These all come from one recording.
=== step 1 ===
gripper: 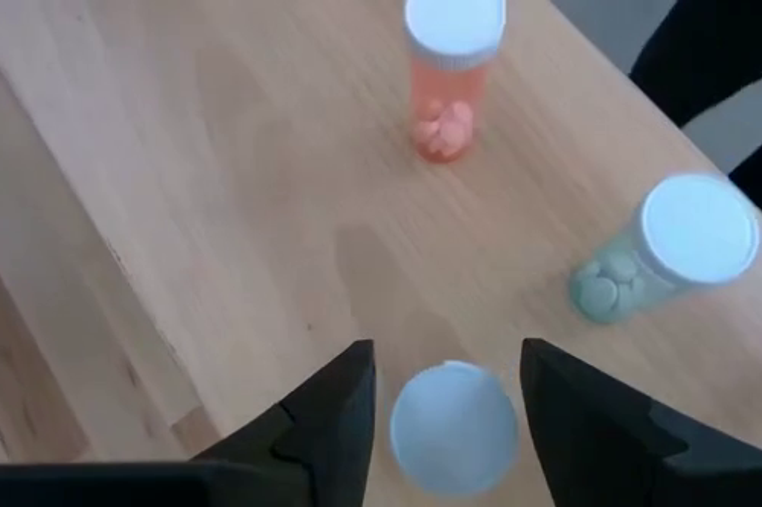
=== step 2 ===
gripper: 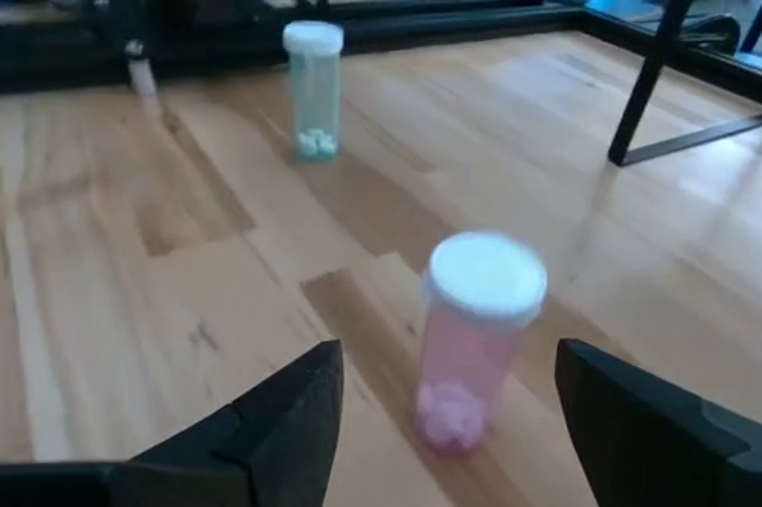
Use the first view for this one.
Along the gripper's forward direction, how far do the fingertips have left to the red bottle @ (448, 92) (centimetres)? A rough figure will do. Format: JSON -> {"estimate_cm": 5}
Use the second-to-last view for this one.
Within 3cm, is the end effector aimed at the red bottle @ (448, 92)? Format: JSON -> {"estimate": false}
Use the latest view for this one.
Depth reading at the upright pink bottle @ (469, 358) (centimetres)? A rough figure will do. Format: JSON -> {"estimate_cm": 12}
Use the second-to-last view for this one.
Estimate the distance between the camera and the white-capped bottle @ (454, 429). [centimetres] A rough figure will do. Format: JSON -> {"estimate_cm": 10}
